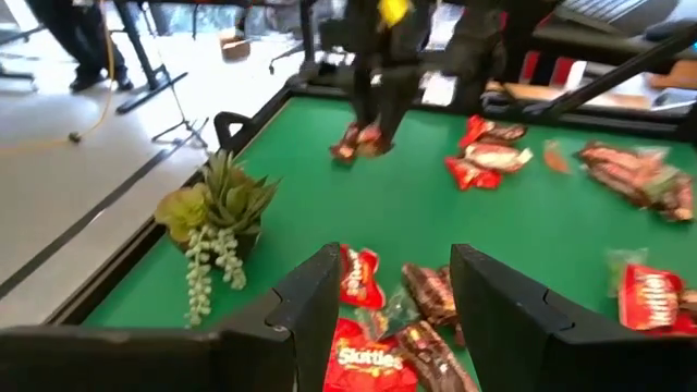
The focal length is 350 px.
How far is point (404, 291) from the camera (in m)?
0.377
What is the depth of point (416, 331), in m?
0.314
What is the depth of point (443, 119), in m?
0.653
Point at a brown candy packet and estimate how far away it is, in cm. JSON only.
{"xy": [422, 339], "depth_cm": 30.9}
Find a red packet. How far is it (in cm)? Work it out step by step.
Location: (362, 294)
Edges: (362, 306), (364, 249)
Size in pixels = sqrt((364 - 362)^2 + (306 - 249)^2) = 57 px
Real size ≈ 5.9 cm
Depth = focal length * real size / size in pixels = 350 * 5.9 / 57 = 36.2 cm
